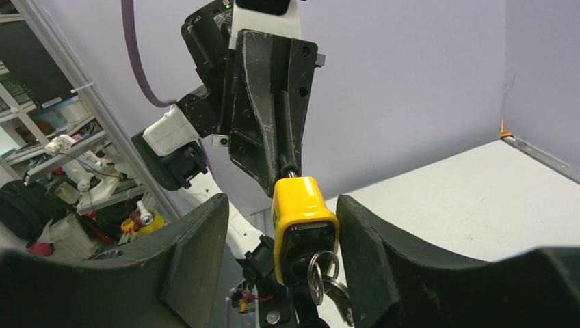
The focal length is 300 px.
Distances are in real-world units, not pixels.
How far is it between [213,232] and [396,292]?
0.235ft

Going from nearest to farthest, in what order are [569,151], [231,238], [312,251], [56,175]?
[312,251]
[231,238]
[569,151]
[56,175]

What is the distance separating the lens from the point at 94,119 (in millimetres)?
2812

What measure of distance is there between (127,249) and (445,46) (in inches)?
34.80

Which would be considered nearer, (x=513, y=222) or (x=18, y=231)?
(x=513, y=222)

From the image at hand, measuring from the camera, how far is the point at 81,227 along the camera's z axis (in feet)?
7.674

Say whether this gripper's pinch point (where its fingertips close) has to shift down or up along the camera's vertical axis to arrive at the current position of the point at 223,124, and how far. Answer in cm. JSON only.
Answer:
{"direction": "up", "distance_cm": 5.2}

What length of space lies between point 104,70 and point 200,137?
17.93 inches

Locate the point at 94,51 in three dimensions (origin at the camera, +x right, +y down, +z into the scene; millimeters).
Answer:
(-431, -250, 655)

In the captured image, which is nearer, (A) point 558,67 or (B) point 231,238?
(B) point 231,238

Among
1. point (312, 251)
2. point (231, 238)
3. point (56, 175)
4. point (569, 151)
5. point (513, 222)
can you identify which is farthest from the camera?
point (56, 175)

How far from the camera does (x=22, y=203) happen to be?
6.802 ft

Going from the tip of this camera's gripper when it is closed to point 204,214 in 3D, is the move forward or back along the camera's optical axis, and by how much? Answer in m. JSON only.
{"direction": "back", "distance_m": 0.039}

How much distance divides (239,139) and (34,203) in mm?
2630

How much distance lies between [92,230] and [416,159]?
2.592 m

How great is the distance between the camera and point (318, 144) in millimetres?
856

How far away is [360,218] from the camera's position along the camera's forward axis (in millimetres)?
107

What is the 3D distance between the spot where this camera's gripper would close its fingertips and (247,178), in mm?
747

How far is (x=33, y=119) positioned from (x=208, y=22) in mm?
2739

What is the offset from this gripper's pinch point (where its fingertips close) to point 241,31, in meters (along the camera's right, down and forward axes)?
(-0.031, -0.115, 0.068)

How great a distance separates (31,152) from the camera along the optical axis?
2.270 m

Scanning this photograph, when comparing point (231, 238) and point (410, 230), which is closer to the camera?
point (231, 238)

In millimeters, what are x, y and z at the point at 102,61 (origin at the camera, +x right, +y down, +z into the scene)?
(-420, -231, 667)

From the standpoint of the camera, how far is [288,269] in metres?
0.139

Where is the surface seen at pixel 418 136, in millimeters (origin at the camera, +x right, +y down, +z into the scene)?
(393, -82, 888)

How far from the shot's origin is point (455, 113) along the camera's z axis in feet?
2.844

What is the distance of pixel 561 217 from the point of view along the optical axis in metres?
0.620
